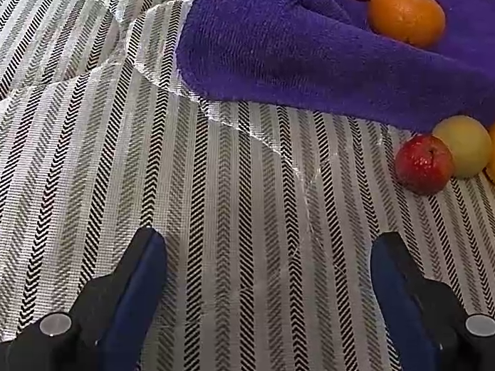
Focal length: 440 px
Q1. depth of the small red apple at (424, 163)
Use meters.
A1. ~0.159 m

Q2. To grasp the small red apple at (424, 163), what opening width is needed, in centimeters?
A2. ~2.3 cm

